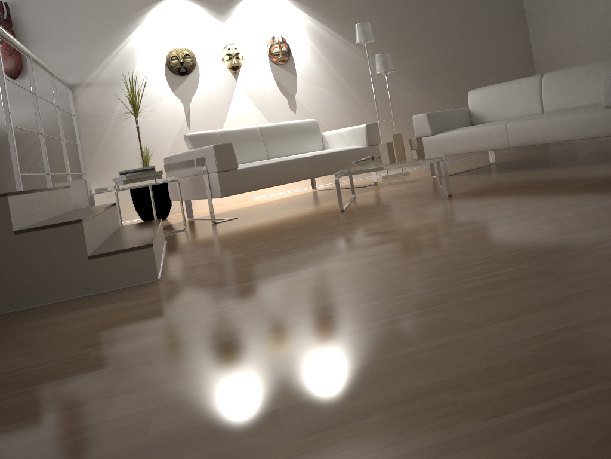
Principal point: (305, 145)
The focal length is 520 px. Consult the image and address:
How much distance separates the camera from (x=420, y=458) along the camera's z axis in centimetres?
68

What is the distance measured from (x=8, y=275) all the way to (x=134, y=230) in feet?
2.78

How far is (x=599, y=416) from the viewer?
2.32 feet

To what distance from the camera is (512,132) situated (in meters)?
3.95

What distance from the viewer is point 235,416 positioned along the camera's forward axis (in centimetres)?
88

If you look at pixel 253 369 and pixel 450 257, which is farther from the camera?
pixel 450 257

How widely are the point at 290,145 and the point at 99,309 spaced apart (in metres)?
3.31

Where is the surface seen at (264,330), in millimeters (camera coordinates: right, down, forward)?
(-101, 456, 1293)

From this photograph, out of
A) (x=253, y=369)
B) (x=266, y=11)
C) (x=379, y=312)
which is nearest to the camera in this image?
(x=253, y=369)

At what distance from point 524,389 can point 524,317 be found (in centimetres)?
32

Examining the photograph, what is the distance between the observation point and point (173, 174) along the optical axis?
435 cm

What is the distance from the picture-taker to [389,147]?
3.41 meters

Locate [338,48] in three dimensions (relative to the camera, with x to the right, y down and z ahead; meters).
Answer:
(0.38, -1.13, 6.07)

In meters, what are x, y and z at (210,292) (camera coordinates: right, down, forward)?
(-0.32, 0.50, 1.77)

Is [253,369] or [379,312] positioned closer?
[253,369]

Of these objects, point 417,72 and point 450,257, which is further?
point 417,72

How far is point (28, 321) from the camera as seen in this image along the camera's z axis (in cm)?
179

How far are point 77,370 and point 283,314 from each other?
51cm

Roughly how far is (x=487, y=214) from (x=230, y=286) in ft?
4.05

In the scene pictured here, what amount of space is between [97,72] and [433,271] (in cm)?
476

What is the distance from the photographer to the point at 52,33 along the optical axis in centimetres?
535

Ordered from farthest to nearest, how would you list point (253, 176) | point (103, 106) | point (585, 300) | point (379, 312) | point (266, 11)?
point (266, 11) > point (103, 106) > point (253, 176) > point (379, 312) > point (585, 300)

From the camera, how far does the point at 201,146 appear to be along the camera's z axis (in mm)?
4445
